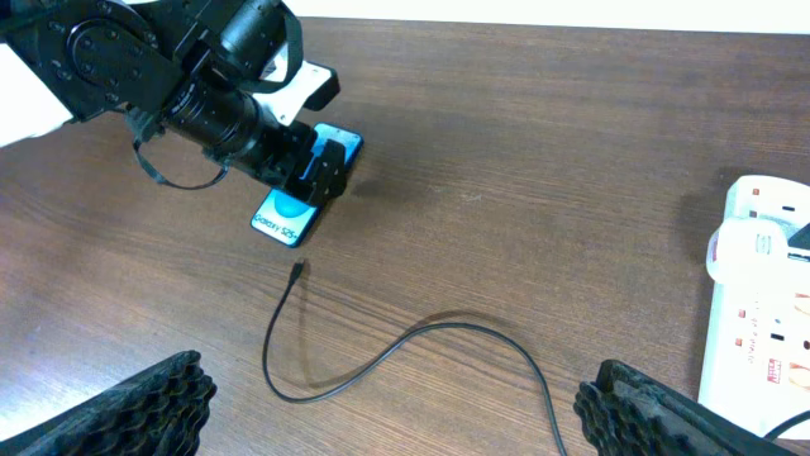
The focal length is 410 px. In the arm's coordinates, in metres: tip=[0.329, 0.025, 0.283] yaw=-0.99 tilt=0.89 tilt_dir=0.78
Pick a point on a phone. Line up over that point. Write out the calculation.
Phone: at (285, 217)
Where the gripper would land: (483, 410)
Error right in the picture ≈ -0.211 m
Error up in the picture ≈ 0.203 m
Picture right, in the arm's axes = (cos(yaw), sin(yaw)) = (cos(-0.99), sin(-0.99)) = (0.549, -0.836)
Picture up, in the arm's axes = (-sin(yaw), cos(yaw)) = (0.836, 0.549)
Move = error right * picture right + error up * picture up = -0.211 * (0.549, -0.836) + 0.203 * (0.836, 0.549) = (0.054, 0.288) m
New position = tip + move = (0.329, 0.025) + (0.054, 0.288) = (0.383, 0.313) m
Length of the move = sqrt(0.054^2 + 0.288^2) = 0.293 m
Lined up to begin with (within 0.02 m)? 0.293 >= 0.02, so no
